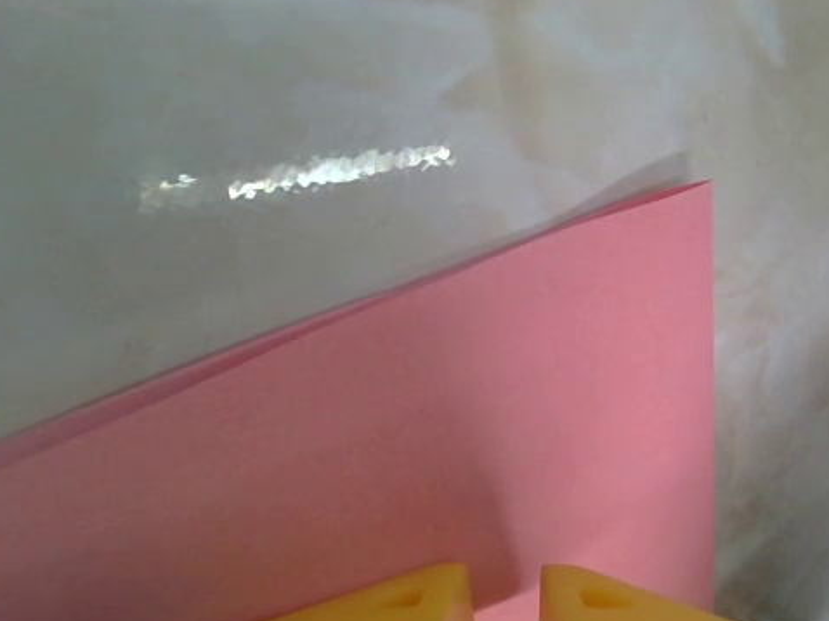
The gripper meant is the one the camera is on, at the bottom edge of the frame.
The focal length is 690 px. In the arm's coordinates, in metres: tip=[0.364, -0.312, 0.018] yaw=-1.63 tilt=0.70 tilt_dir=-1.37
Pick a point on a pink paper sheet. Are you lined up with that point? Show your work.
Pink paper sheet: at (503, 417)
Going straight down, the gripper lands at: (489, 585)
Offset right in the picture: about 0.003 m
Offset up in the picture: about 0.025 m
Picture right, in the arm's axes = (cos(yaw), sin(yaw)) = (cos(-1.63), sin(-1.63)) = (-0.059, -0.998)
Picture up, in the arm's axes = (-sin(yaw), cos(yaw)) = (0.998, -0.059)
Move = offset right * picture right + offset up * picture up = 0.003 * (-0.059, -0.998) + 0.025 * (0.998, -0.059) = (0.025, -0.004) m
Goal = tip + move = (0.364, -0.312) + (0.025, -0.004) = (0.389, -0.316) m
Length of the move = sqrt(0.025^2 + (-0.004)^2) = 0.025 m
Lined up (within 0.02 m)? 0.025 >= 0.02, so no
